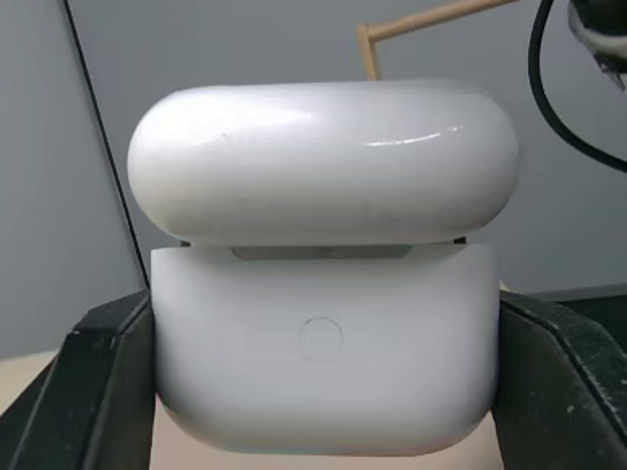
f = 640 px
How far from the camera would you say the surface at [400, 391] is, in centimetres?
It's 8.4 centimetres away.
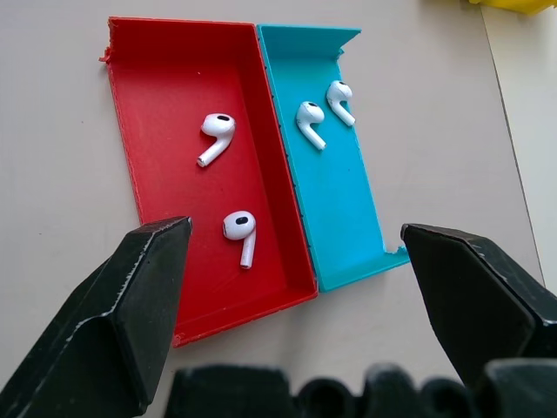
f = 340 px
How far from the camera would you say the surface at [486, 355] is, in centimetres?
It's 6.9 centimetres away.
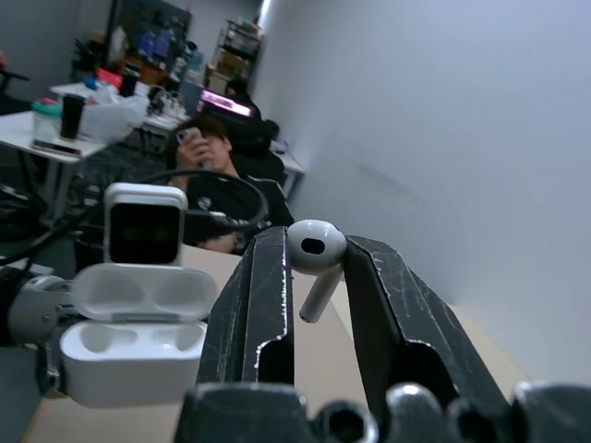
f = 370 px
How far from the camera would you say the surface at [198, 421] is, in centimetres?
It's 4.3 centimetres away.
